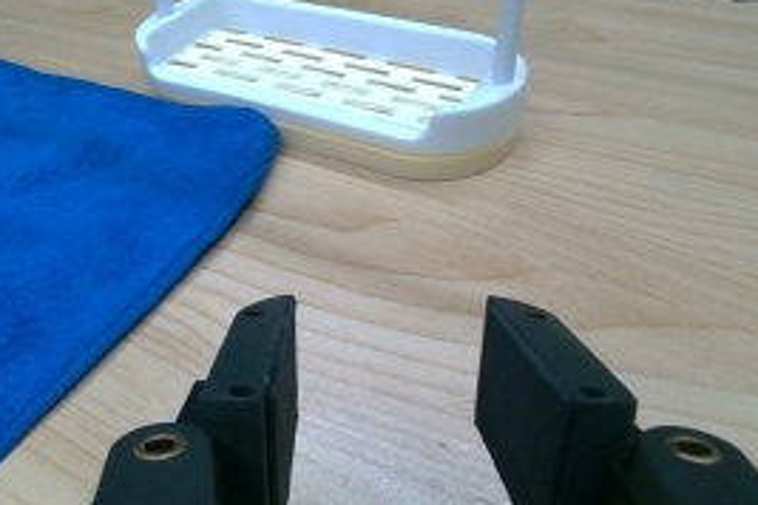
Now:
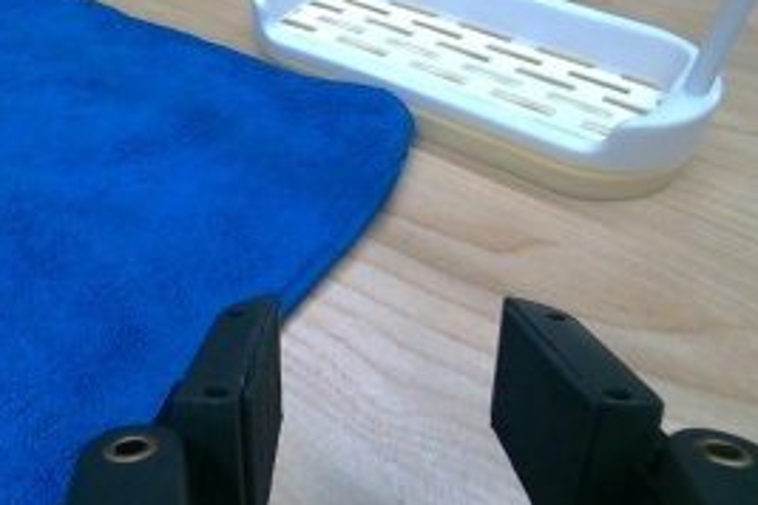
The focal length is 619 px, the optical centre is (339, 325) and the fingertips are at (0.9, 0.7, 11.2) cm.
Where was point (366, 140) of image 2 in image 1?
[232, 150]
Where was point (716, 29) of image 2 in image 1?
[502, 24]
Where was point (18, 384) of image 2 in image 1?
out of view
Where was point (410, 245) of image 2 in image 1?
[271, 233]
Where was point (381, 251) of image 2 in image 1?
[246, 240]
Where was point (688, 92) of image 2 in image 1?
[495, 81]
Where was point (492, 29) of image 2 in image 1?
[350, 50]
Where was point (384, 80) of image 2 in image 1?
[253, 101]
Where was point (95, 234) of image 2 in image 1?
out of view
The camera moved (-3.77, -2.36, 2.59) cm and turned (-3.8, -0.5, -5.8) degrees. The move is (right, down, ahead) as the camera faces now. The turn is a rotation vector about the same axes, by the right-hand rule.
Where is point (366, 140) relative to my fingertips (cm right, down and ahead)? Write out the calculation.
Match in image 1: (232, 150)
Lens distortion: small
Without the rotation = (232, 150) rotated by (3.8, 0.5, 5.8) degrees = (256, 95)
Disparity in x = 256 − 366 = -110 px
Pixels from centre = 256 − 339 = -83 px
Depth = (focal length × move right − pixels from centre × move ahead) ÷ disparity = (619 × (-3.77) − (-83) × 2.59) ÷ (-110) = (-2333.63 − (-214.97)) ÷ (-110) = -2118.66 ÷ (-110) = 19.3 cm
Right of the camera = (x − centre x) × depth ÷ focal length = (366 − 339) × 19.3 ÷ 619 = 0.8 cm
Down from the camera = (y − centre y) × depth ÷ focal length = (140 − 325) × 19.3 ÷ 619 = -5.8 cm
Offset = (right, down, depth) − fingertips = (0.8, -5.8, 19.3) − (0.9, 0.7, 11.2) = (-0.1, -6.5, 8.1) cm
Between the fingers? no
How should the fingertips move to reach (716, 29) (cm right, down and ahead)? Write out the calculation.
Match in image 1: (502, 24)
Lens distortion: small
Without the rotation = (502, 24) rotated by (3.8, 0.5, 5.8) degrees = (546, -10)
Disparity in x = 546 − 716 = -170 px
Pixels from centre = 546 − 339 = 207 px
Depth = (focal length × move right − pixels from centre × move ahead) ÷ disparity = (619 × (-3.77) − 207 × 2.59) ÷ (-170) = (-2333.63 − 536.13) ÷ (-170) = -2869.76 ÷ (-170) = 16.9 cm
Right of the camera ≈ 10.4 cm
Down from the camera ≈ -8.2 cm
Offset = (right, down, depth) − fingertips = (10.4, -8.2, 16.9) − (0.9, 0.7, 11.2) = (9.5, -8.9, 5.7) cm
Between the fingers? no
